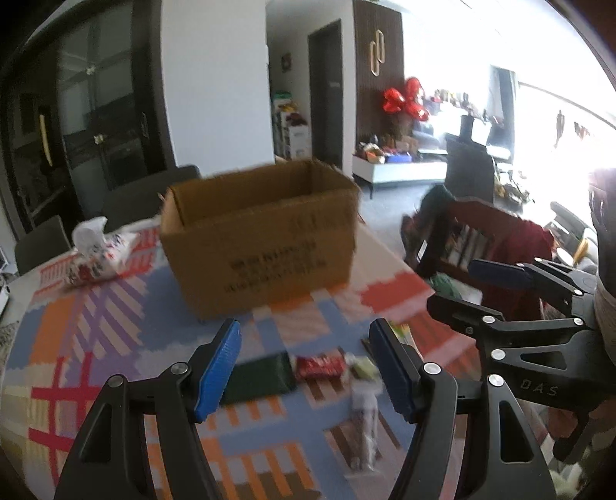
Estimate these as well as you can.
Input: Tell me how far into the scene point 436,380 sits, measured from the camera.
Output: About 6.6 centimeters from the camera.
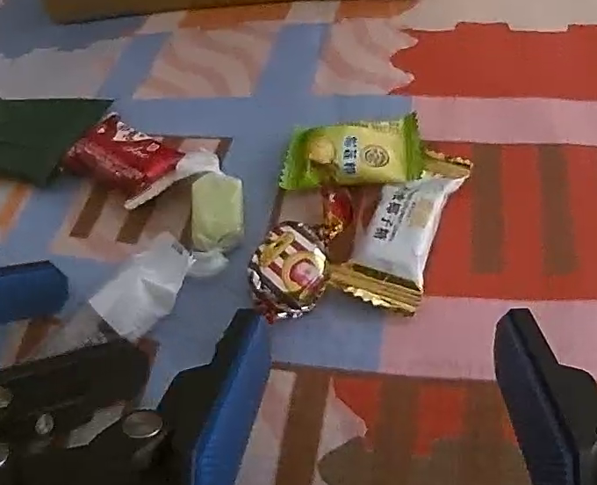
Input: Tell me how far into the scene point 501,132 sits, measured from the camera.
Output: About 17.9 centimeters from the camera.
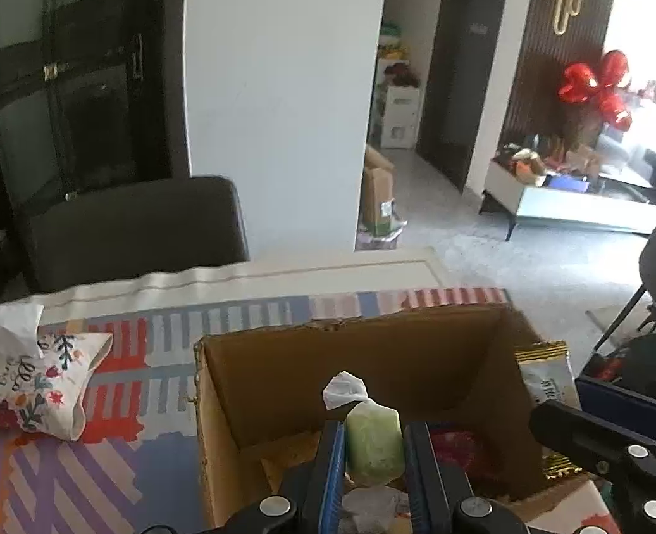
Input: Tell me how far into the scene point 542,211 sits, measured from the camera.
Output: About 204.5 centimeters from the camera.
